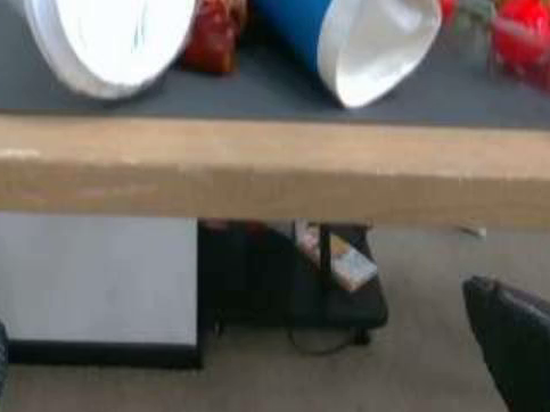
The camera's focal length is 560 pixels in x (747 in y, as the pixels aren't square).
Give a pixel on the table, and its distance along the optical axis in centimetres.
(175, 178), 23.3 cm
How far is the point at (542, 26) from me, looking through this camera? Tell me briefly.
It's 30.3 cm away.
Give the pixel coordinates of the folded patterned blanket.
No folded patterned blanket in view, so I can't say.
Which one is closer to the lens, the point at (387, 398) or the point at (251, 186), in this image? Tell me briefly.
The point at (251, 186), I think.
